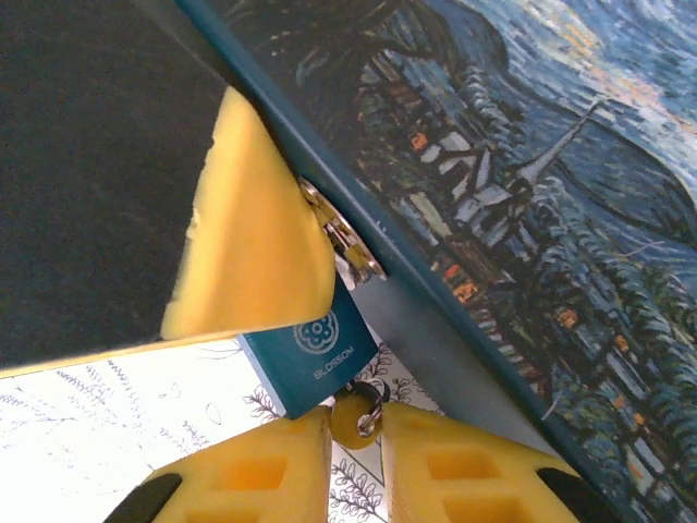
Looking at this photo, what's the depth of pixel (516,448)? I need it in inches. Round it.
3 in.

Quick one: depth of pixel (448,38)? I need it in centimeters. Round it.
7 cm.

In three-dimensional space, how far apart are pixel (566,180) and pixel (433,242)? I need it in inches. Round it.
1 in.

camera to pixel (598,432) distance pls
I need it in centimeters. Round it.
6 cm.

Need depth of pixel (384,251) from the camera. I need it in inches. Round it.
3 in.

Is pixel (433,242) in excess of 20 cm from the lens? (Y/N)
N.

